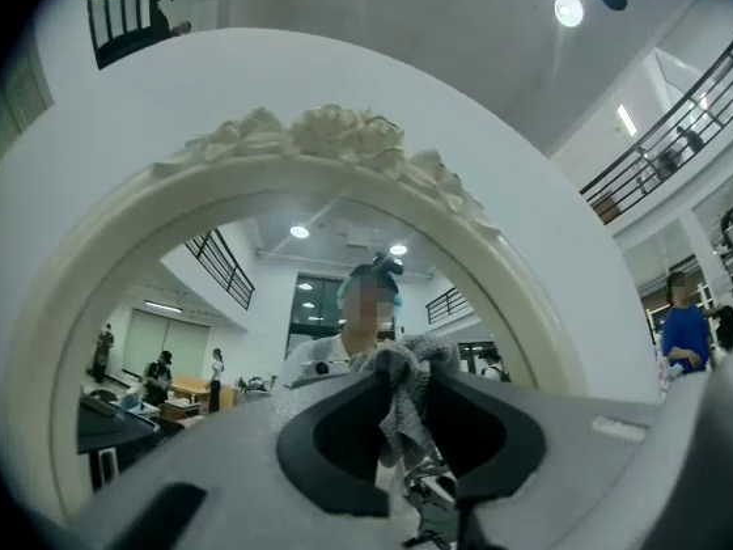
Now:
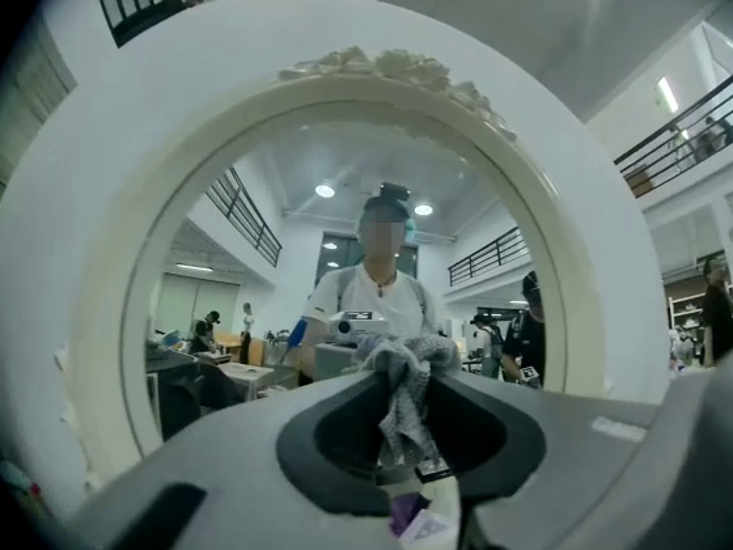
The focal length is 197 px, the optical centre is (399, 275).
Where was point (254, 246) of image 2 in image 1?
[225, 288]
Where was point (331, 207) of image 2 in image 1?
[306, 248]
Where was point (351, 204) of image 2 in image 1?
[326, 246]
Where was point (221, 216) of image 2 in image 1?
[191, 257]
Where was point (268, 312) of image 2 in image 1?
[240, 357]
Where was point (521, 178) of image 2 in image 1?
[503, 295]
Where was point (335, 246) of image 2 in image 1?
[310, 287]
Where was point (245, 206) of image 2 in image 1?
[217, 246]
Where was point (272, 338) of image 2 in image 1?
[244, 386]
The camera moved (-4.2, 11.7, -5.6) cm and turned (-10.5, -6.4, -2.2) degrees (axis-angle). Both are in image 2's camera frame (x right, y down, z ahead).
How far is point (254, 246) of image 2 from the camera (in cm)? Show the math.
Same point in image 1: (225, 288)
Lens distortion: too large to triangulate
Depth by eye ≈ 374.9 cm
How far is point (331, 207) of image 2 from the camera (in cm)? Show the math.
Same point in image 1: (306, 248)
Lens distortion: small
With the camera's turn undone = (306, 248) rotated by (10.5, 6.4, 2.2) degrees = (330, 209)
Parallax in y = 209 - 207 = 2 px, too small to triangulate
Depth by eye ≈ 537.2 cm
